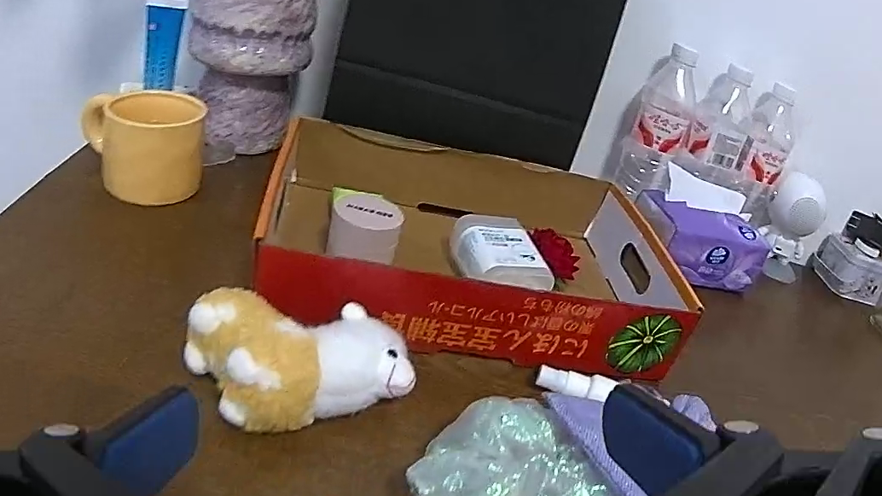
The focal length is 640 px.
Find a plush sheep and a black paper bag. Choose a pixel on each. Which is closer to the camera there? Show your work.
Plush sheep: at (287, 376), depth ≈ 32.4 cm
Black paper bag: at (485, 9), depth ≈ 56.0 cm
Comparison: 32.4 < 56.0
Closer to the camera: plush sheep
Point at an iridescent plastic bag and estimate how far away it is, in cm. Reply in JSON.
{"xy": [504, 472], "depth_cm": 30.5}
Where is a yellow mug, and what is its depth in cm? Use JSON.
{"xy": [149, 137], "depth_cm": 49.9}
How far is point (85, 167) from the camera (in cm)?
56.4
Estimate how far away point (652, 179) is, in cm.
67.5
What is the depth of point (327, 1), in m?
0.677
